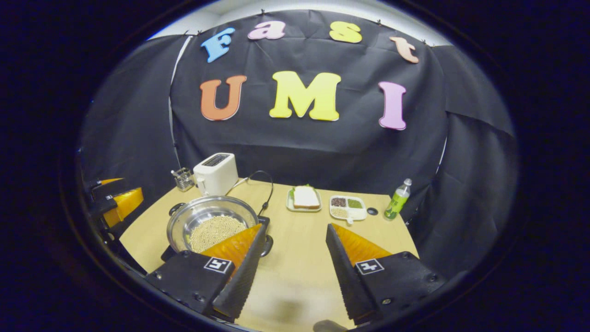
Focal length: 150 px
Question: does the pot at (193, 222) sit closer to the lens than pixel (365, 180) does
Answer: Yes.

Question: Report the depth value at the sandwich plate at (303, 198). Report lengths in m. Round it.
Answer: Looks like 0.61 metres.

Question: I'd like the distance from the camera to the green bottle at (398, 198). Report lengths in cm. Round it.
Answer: About 46 centimetres from the camera.

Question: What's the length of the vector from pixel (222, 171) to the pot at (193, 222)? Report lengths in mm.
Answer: Just about 303 millimetres.

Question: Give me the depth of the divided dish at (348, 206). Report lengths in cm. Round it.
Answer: Depth: 59 centimetres.

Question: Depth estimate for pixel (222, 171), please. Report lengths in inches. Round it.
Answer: Roughly 23 inches from the viewpoint.

